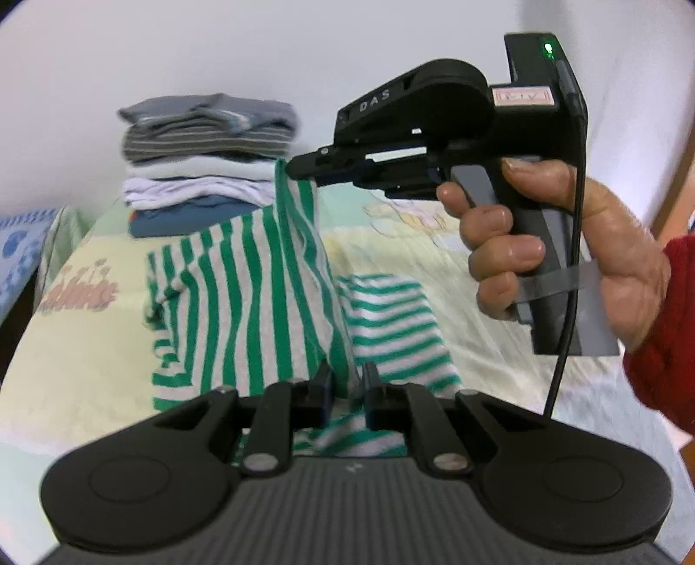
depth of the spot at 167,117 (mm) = 331
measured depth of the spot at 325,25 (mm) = 415
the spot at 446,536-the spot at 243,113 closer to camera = spot at 446,536
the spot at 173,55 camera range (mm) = 386
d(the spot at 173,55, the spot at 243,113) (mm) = 220
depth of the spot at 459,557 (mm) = 36
